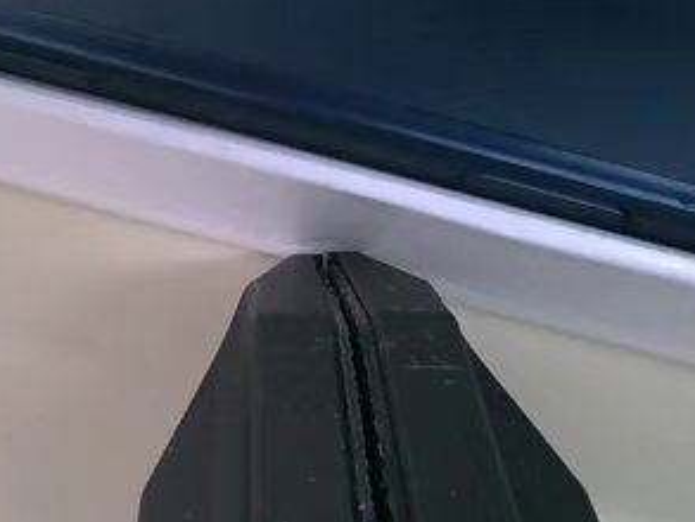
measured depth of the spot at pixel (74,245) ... 4 inches.
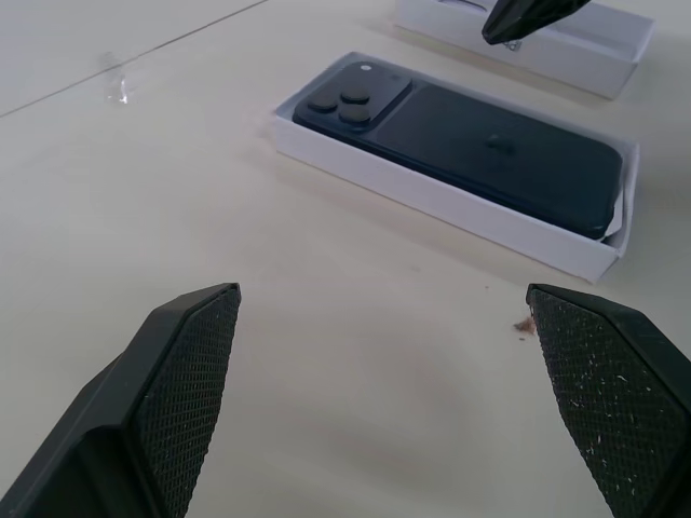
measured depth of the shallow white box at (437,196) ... 8 inches.
